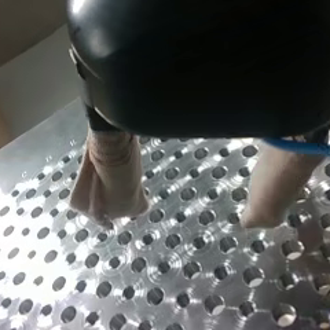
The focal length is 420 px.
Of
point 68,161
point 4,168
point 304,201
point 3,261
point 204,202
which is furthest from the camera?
point 4,168

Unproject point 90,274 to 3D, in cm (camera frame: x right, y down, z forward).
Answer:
(-3.8, 5.5, 20.9)

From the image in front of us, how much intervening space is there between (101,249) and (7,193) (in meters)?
0.101

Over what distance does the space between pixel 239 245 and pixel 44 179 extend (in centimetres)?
14.8

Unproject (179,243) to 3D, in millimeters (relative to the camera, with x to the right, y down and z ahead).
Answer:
(7, 38, 200)

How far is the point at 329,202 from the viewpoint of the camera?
0.181 m

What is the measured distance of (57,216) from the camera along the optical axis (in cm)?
24.8

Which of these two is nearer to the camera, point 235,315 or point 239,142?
point 235,315

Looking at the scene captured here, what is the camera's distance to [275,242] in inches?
7.06

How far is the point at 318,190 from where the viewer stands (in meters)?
0.188

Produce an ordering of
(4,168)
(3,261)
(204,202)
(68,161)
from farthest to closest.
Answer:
(4,168), (68,161), (3,261), (204,202)

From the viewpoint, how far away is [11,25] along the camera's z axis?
87.28 inches

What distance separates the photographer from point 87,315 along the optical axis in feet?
0.634

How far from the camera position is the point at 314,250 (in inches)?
6.68

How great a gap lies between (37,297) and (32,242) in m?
0.038

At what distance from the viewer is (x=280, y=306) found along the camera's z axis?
16.0cm

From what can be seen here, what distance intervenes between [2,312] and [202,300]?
0.109 m

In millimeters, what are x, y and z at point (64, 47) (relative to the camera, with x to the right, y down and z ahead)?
(-498, -580, 2098)

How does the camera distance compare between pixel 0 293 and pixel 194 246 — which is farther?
pixel 0 293

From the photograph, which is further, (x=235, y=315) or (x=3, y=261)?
(x=3, y=261)

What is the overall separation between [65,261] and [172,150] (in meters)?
0.087

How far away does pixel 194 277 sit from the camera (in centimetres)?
18.4
